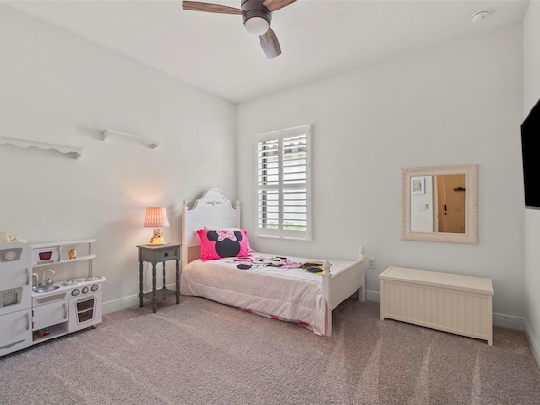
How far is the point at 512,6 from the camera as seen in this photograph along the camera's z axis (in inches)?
99.5

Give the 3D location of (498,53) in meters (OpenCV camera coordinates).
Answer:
(2.19, -1.42, 2.85)

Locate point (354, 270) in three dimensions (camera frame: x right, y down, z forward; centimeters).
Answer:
(93, 75, 330)

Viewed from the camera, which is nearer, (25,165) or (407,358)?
(407,358)

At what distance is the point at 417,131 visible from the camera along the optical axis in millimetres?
3275

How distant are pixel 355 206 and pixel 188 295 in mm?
2359

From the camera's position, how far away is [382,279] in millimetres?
2976

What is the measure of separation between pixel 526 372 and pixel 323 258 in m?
2.21

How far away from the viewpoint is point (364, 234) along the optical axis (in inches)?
143

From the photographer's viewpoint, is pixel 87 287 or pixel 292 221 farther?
pixel 292 221

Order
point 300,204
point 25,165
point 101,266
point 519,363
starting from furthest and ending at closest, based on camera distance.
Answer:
point 300,204 → point 101,266 → point 25,165 → point 519,363

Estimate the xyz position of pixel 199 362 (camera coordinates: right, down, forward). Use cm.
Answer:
(-52, 119, 224)

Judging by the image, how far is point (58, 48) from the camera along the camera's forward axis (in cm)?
287

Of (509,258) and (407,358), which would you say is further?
(509,258)

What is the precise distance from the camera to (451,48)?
3.09 meters

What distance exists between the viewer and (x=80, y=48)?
302 cm

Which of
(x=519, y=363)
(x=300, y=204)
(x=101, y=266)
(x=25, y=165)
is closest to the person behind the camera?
(x=519, y=363)

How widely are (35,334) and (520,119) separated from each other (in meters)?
4.71

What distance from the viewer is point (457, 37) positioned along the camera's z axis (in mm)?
3025

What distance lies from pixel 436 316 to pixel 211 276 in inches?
92.9

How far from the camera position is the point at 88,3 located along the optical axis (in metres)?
2.53

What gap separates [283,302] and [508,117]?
276cm

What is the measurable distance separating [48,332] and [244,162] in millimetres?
3196
